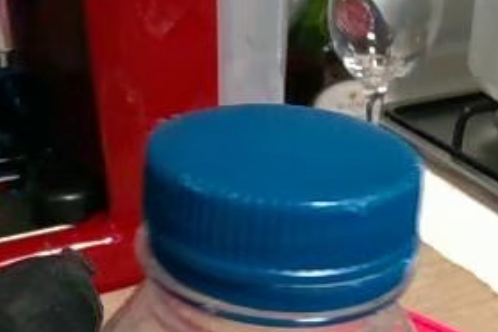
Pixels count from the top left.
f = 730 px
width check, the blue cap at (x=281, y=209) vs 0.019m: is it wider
yes

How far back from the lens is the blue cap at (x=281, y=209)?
0.071m

